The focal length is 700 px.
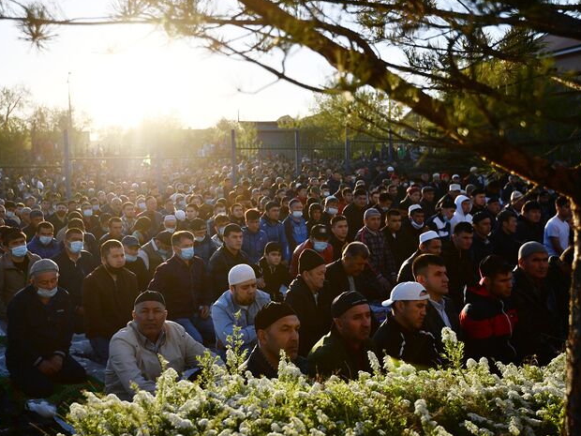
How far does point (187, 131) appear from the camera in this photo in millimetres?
64763

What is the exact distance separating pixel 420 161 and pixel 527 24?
739mm

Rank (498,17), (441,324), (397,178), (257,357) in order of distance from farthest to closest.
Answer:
(397,178) > (441,324) > (257,357) > (498,17)

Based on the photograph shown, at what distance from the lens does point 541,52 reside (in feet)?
9.49

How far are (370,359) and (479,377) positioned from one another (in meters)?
0.71

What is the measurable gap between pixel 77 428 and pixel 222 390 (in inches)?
33.9

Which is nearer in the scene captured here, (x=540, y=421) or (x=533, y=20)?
(x=533, y=20)

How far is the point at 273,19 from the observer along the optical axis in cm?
266

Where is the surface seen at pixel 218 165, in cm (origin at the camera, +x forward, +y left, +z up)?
(3234, 331, 242)

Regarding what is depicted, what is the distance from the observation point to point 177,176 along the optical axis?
29.6 meters

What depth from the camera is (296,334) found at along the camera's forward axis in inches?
216

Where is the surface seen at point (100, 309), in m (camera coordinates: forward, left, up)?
(8.49, 2.30, -1.11)

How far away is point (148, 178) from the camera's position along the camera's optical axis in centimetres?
2789

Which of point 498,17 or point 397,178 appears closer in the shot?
point 498,17

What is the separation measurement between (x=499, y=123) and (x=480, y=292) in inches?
171

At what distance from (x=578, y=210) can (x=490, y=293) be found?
148 inches

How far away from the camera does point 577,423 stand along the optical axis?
298 centimetres

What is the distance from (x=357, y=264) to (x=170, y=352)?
2.80m

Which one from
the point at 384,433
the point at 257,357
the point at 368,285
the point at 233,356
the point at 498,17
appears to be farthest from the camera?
the point at 368,285

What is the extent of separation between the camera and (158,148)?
60.2ft

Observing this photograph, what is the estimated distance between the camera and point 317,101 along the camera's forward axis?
303 cm

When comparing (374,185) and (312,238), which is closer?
(312,238)

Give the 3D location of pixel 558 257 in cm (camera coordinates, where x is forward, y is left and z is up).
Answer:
(887, -341, -50)
